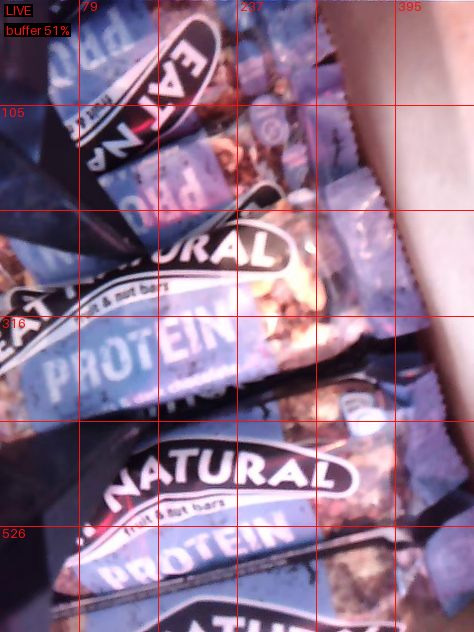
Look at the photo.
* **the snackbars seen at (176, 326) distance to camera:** 11 centimetres
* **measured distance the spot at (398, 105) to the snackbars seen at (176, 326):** 7 centimetres
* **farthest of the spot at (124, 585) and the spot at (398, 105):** The spot at (124, 585)
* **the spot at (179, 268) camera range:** 11 centimetres
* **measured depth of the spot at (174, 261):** 11 centimetres
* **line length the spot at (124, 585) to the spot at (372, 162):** 13 centimetres
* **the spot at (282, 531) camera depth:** 11 centimetres
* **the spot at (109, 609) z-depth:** 12 centimetres
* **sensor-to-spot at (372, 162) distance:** 11 centimetres
